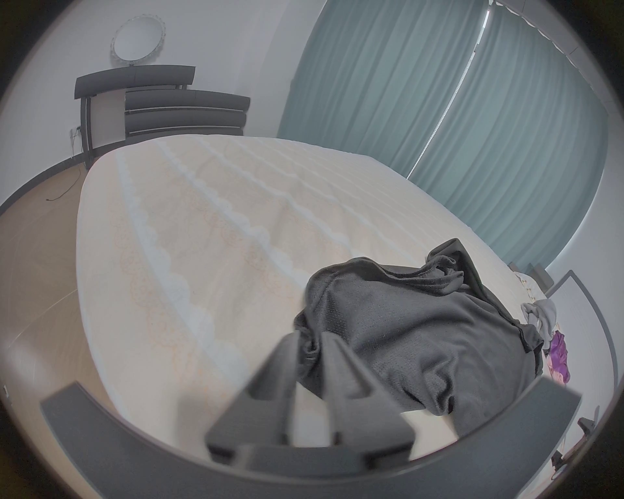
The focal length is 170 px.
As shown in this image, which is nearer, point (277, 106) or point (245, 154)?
point (245, 154)

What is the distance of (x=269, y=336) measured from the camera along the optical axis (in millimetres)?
93

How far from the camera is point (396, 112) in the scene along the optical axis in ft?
3.61

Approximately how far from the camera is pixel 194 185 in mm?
163

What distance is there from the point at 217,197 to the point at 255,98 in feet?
6.52

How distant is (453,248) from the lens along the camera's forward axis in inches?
7.60

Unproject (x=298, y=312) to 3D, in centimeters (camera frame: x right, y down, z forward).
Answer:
(-0.9, 4.2, 10.9)

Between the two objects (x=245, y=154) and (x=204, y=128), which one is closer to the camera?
(x=245, y=154)

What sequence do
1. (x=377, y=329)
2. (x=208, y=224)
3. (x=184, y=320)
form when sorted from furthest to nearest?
(x=208, y=224), (x=377, y=329), (x=184, y=320)

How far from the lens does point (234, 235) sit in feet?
0.45

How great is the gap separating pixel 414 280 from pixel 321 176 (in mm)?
268

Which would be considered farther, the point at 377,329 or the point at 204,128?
the point at 204,128

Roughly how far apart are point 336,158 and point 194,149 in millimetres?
456

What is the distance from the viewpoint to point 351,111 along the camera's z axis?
1.31 m

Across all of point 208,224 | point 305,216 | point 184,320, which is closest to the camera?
point 184,320

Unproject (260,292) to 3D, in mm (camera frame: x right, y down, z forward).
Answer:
(-35, 29, 111)

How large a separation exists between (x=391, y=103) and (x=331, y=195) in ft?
5.15

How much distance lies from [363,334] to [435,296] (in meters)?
0.10

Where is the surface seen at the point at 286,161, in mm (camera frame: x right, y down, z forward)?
(-52, -181, 322)

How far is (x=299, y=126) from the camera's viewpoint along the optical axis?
1681mm

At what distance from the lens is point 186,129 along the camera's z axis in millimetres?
1074

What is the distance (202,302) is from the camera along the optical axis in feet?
0.29

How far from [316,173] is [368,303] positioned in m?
0.29
